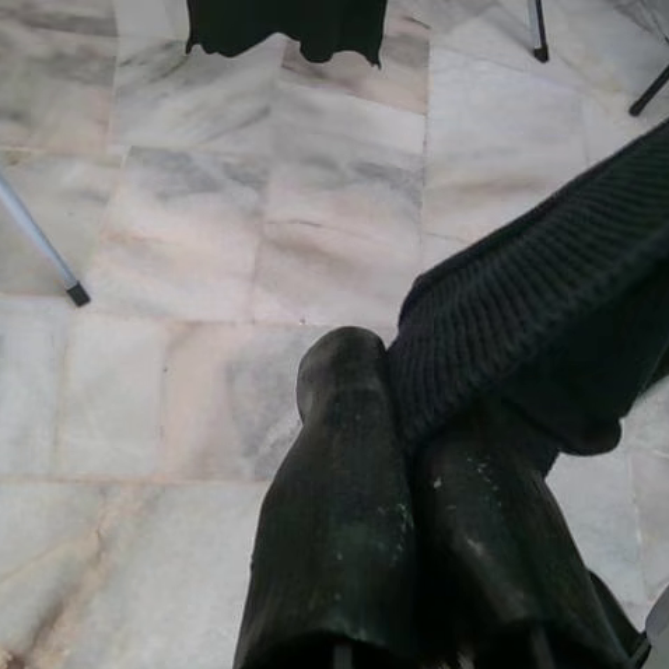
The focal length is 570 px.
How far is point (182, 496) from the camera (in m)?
0.740
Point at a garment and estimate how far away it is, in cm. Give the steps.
Pixel: (227, 27)
Opposite edges: (191, 27), (381, 32)
Size in the image = √((381 − 191)² + (32 − 27)²) = 190 px
Physical size ≈ 31.9 cm
Distance = focal length × physical size / size in the image = 570 × 31.9 / 190 = 95.7 cm
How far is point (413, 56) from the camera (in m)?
1.131
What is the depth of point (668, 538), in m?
0.750
